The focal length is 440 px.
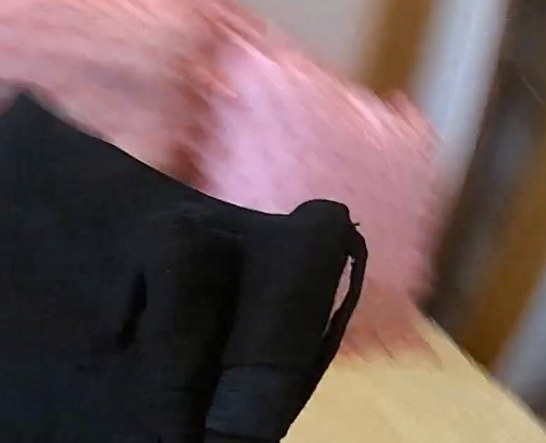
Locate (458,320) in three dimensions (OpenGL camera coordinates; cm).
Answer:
(80.1, -38.1, -170.7)

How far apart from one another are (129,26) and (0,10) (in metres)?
0.152

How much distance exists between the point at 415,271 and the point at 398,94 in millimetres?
343

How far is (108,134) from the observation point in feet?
1.496

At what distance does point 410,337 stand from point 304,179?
37.0cm

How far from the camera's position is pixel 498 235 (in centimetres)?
160.9

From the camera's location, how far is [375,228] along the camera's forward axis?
62.0cm

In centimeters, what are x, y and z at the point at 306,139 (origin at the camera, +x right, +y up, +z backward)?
(4.6, 10.7, -56.6)

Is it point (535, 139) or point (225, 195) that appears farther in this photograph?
point (535, 139)

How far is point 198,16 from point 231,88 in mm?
108

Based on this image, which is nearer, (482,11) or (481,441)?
(481,441)

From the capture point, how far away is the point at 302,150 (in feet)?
1.846

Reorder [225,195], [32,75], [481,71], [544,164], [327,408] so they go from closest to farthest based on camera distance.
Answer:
[32,75], [327,408], [225,195], [481,71], [544,164]

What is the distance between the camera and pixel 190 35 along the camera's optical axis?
51.4cm

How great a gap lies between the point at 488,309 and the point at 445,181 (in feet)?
3.114

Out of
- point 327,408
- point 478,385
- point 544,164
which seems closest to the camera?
point 327,408

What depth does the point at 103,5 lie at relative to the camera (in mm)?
450

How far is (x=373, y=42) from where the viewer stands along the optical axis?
729 millimetres

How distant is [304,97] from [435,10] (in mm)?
446

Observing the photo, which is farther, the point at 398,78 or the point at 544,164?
the point at 544,164

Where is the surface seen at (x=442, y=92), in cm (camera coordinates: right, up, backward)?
(36.5, 28.1, -85.7)

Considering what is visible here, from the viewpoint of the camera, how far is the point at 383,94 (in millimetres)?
784

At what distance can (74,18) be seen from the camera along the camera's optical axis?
16.59 inches
